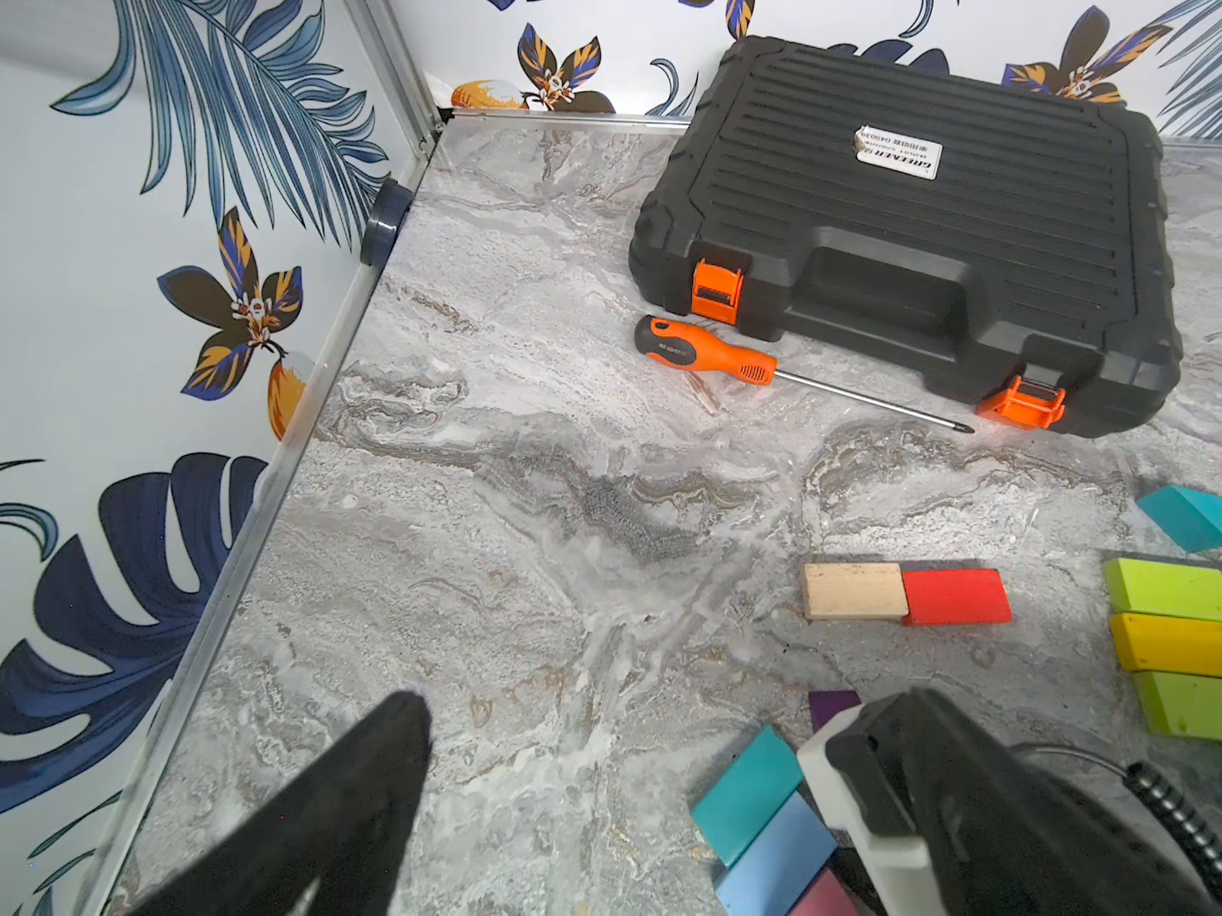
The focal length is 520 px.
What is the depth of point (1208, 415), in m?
0.381
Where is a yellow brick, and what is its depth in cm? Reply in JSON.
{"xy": [1158, 644], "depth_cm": 30.1}
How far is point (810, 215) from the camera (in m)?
0.374
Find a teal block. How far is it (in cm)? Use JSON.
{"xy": [748, 795], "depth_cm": 27.5}
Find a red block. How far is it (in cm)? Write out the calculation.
Pixel: (952, 596)
Edges: (906, 598), (1005, 595)
Span in the image = √((1005 - 906)² + (598 - 595)²) = 99 px
True span ≈ 6.0 cm
Depth = focal length × true span / span in the image = 520 × 6.0 / 99 = 31.5 cm
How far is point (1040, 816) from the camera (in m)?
0.065
